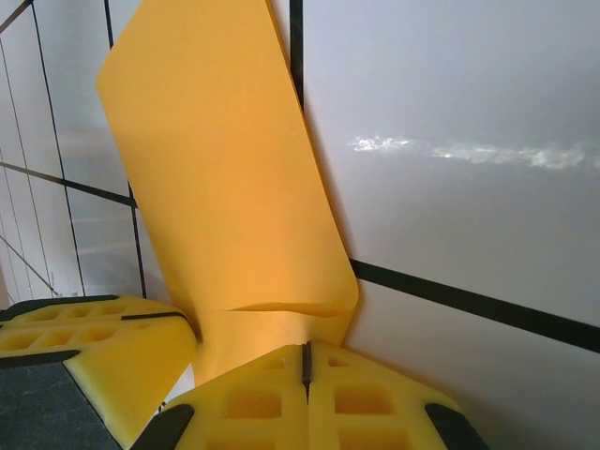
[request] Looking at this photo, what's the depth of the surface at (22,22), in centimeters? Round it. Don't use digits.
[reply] twenty-two centimetres
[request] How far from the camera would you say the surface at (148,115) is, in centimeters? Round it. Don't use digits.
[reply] thirteen centimetres
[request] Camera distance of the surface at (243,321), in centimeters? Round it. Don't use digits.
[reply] twelve centimetres
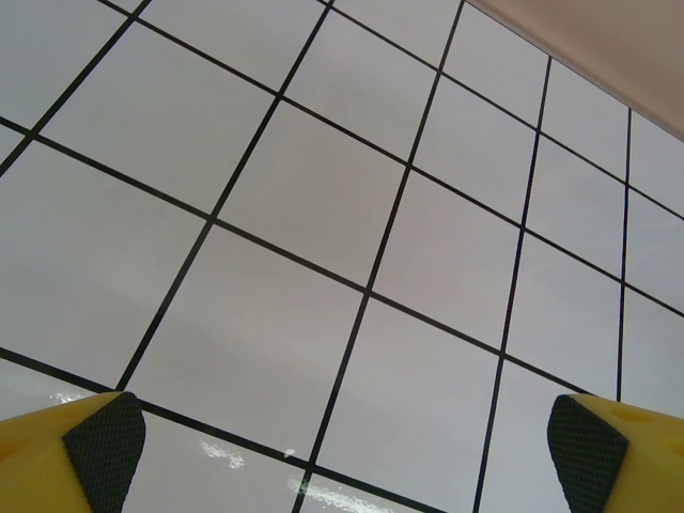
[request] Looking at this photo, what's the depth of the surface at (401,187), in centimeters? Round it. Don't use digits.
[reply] twenty-nine centimetres
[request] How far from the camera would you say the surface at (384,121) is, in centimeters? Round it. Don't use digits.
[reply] thirty centimetres
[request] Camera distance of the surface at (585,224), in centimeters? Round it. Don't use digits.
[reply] thirty-four centimetres
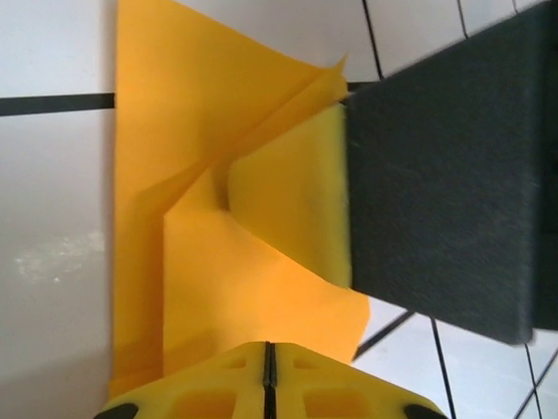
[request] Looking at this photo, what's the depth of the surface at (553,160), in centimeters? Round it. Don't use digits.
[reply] seven centimetres
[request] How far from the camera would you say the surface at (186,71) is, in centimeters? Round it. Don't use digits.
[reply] eleven centimetres
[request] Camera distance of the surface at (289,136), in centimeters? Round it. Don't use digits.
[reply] eight centimetres
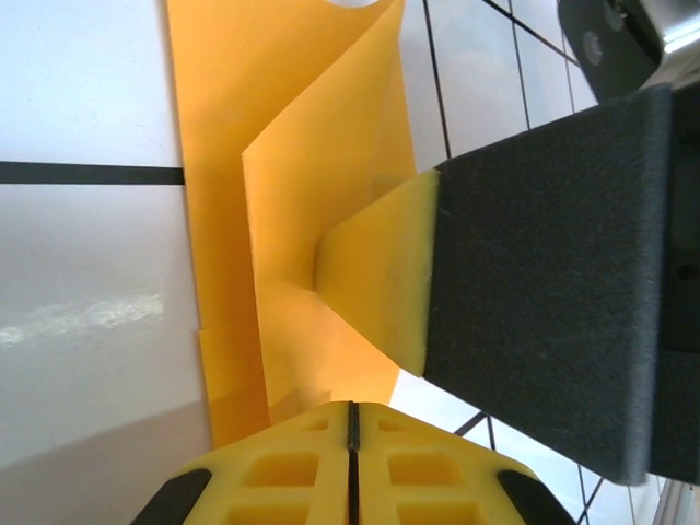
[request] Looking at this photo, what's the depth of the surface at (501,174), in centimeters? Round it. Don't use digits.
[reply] seven centimetres
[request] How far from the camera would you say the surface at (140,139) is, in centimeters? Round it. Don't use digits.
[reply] nine centimetres
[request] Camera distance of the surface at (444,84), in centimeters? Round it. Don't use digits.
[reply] nineteen centimetres
